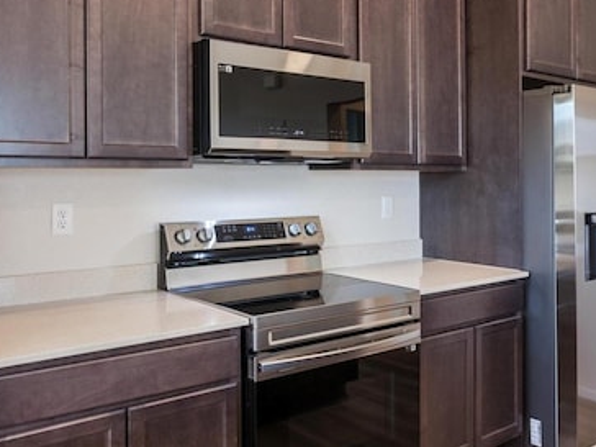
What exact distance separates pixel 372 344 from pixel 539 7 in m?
1.85

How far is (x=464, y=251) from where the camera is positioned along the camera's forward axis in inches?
129

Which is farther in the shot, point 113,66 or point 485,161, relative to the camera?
point 485,161

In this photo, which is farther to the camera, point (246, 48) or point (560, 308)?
point (560, 308)

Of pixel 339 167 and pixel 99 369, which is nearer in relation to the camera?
pixel 99 369

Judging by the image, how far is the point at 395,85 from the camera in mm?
2927

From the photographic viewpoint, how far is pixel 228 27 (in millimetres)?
2368

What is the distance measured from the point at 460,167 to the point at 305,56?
109cm

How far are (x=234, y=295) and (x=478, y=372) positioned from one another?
1185 millimetres

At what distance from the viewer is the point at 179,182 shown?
2595 mm

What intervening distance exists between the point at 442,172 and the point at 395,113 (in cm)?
56

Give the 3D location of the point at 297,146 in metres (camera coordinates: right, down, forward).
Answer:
(0.00, -0.29, 2.49)

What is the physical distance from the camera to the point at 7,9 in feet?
6.29

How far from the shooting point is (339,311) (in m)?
2.21

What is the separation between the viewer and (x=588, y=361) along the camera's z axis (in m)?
2.94

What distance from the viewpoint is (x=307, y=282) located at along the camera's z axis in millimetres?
2693

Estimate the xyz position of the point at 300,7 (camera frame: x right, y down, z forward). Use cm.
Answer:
(1, -85, 259)

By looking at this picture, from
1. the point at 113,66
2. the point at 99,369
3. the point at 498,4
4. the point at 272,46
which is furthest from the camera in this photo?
the point at 498,4

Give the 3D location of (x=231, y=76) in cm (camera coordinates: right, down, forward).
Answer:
(-23, -51, 229)

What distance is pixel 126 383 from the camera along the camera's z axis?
1.77 m

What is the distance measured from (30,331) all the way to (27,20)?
913 mm

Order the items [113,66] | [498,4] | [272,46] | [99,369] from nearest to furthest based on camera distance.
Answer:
[99,369] → [113,66] → [272,46] → [498,4]

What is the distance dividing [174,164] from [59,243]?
50 centimetres
